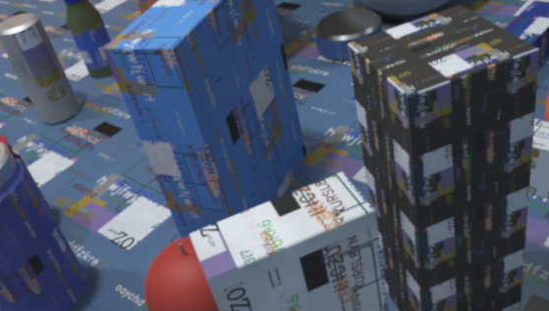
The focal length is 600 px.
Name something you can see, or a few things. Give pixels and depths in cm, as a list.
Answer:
- can [345, 31]: 74.3 cm
- box [303, 294]: 31.3 cm
- bottle [87, 32]: 81.9 cm

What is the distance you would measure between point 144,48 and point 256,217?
0.503 ft

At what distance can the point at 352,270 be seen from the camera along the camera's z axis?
1.041 ft

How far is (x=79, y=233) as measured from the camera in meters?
0.587

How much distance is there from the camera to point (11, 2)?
1237 millimetres

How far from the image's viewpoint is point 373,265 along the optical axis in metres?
0.321

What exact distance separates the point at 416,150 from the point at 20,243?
0.308m

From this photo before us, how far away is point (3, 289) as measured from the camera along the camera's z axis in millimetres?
463

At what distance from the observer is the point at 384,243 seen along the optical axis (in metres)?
0.411

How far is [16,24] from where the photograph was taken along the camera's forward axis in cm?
70.9

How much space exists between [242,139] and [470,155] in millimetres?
211

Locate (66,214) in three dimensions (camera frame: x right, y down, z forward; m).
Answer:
(-0.214, 0.061, 0.616)

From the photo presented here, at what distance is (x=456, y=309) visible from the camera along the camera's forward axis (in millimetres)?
389

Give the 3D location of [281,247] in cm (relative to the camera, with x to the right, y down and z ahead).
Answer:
(0.4, 4.5, 29.2)
